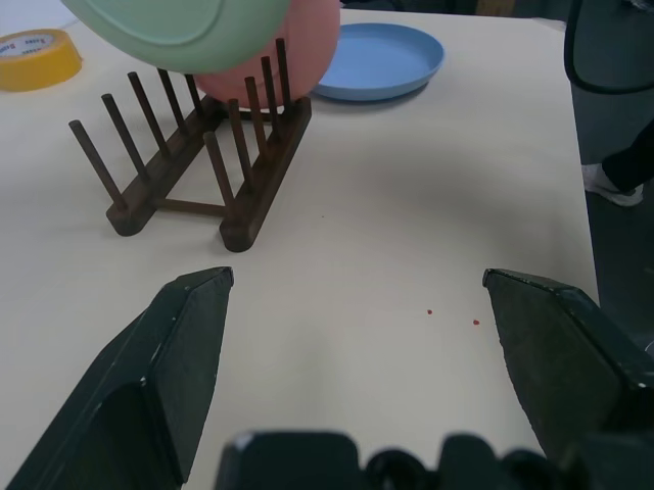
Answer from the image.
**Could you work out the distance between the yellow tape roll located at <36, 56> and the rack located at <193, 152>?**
approx 295 millimeters

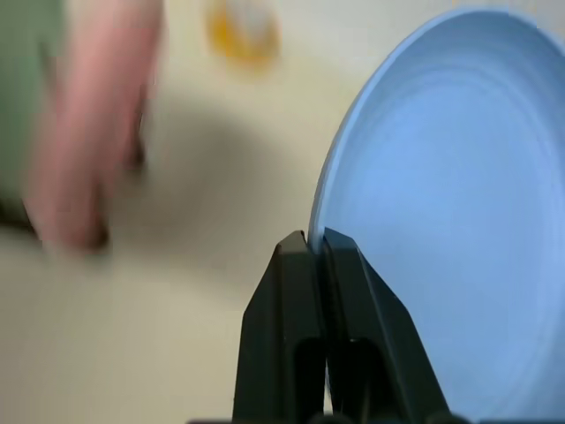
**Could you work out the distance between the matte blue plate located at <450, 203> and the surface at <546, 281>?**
approx 76 millimeters

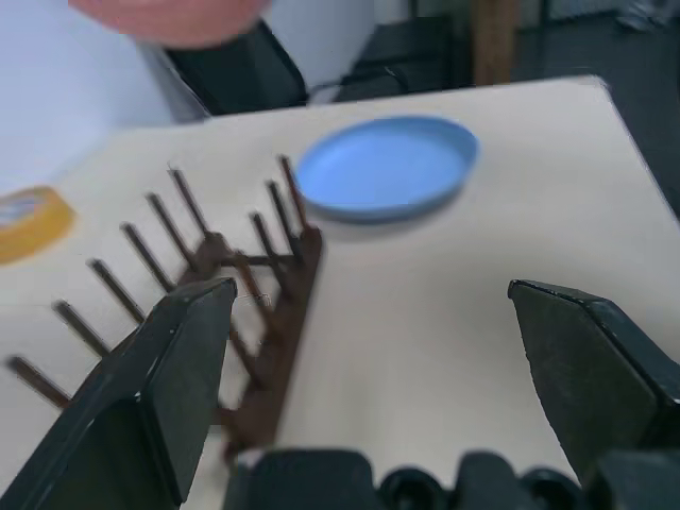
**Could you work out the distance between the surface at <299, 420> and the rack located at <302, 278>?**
approx 104 millimeters

